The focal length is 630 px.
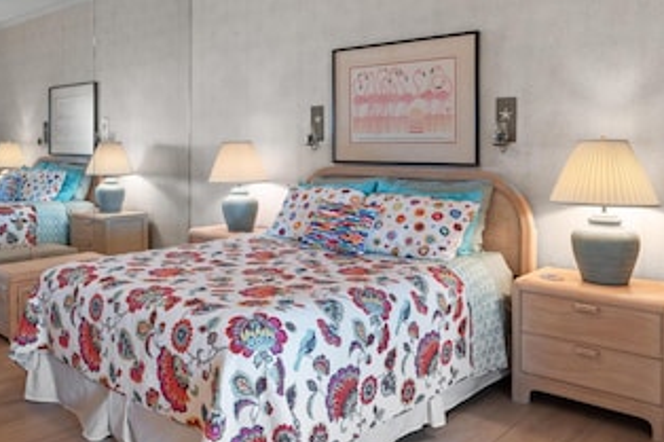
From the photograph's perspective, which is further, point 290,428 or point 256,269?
point 256,269

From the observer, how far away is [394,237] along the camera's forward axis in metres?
3.36

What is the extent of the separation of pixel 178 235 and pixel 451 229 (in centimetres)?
260

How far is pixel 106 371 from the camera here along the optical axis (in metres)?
2.48

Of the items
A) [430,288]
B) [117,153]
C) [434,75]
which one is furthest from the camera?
[117,153]

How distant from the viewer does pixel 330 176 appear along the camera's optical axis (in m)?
4.19

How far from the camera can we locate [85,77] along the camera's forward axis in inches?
170

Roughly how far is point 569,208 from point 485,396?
104 centimetres

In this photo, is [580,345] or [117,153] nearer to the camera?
[580,345]

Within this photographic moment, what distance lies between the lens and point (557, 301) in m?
3.10

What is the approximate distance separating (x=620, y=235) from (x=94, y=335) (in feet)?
7.63

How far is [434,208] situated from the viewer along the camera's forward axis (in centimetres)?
338

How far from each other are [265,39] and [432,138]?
157 cm

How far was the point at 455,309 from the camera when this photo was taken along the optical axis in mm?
2976

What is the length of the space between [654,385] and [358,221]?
1447 millimetres

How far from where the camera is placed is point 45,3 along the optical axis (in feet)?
13.4

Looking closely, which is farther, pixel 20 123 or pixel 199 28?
pixel 199 28

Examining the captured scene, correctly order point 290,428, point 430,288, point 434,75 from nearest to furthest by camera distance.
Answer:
point 290,428 → point 430,288 → point 434,75

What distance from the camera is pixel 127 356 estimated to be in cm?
238

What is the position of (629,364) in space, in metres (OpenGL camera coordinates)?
(1.21, -0.58, -2.96)

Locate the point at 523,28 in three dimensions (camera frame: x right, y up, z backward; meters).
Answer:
(1.01, 1.06, -3.50)

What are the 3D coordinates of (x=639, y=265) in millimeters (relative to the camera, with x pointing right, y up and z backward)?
(1436, -185, -3335)

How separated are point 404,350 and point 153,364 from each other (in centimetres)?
100
